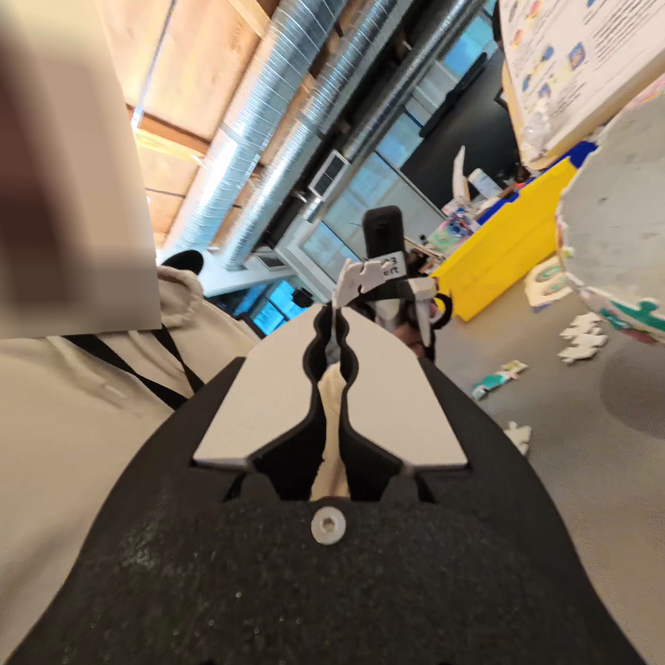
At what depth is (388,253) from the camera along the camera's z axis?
0.329 meters

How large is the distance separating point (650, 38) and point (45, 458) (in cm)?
70.7

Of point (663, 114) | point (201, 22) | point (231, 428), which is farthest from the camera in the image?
point (201, 22)

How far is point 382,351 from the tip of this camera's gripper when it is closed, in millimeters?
52

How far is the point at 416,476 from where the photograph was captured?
62mm

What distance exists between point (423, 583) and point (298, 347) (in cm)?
7.0

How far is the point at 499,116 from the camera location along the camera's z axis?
3056 millimetres

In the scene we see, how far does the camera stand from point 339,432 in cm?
7.6

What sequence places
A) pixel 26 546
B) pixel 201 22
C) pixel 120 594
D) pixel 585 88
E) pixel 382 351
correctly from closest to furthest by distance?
pixel 120 594 → pixel 382 351 → pixel 26 546 → pixel 585 88 → pixel 201 22

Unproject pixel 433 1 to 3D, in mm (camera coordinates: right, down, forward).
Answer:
(1327, -4365, 3680)

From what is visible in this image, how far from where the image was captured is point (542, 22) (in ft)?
1.433

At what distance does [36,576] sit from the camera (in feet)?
0.522

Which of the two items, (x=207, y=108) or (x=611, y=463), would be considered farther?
(x=207, y=108)

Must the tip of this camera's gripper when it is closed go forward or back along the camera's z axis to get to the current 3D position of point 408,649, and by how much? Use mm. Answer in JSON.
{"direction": "back", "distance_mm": 106}

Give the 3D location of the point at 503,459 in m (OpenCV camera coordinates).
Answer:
(0.039, 0.029, 0.064)

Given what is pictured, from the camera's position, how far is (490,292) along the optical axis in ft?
1.672

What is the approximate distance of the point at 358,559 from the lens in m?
0.045

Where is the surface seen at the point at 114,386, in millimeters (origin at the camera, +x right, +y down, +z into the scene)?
(-191, 47, 245)

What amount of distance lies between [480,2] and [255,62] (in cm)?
383.1

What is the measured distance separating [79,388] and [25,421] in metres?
0.037

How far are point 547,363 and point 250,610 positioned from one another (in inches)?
11.88

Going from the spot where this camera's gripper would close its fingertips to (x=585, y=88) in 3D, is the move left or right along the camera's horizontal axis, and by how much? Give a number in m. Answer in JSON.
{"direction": "right", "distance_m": 0.358}

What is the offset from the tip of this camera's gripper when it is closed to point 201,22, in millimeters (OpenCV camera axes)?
(-1078, -2539, 2153)

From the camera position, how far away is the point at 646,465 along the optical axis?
136mm

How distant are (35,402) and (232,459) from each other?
0.805 ft

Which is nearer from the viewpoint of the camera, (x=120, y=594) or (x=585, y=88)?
(x=120, y=594)

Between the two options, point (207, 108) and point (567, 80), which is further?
point (207, 108)
